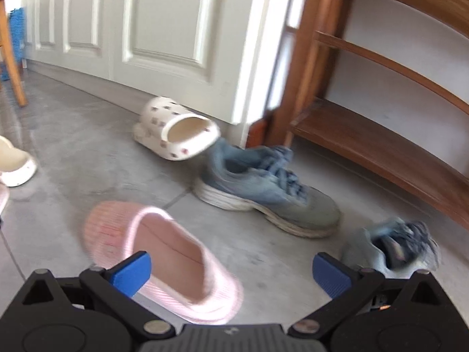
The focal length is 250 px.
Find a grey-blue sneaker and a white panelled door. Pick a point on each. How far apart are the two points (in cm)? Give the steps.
Grey-blue sneaker: at (267, 195), depth ≈ 35.1 cm
White panelled door: at (169, 32), depth ≈ 40.6 cm
Offset across the image ≈ 35.9 cm
Depth offset = 40.6 − 35.1 = 5.5 cm
Total distance = √(offset across the image² + depth offset²) = √(35.9² + 5.5²) = 36.3 cm
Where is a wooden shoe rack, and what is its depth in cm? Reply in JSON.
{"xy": [406, 154], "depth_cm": 48.1}
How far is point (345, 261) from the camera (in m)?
0.292
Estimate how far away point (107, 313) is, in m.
0.063
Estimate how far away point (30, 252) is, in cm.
26.7
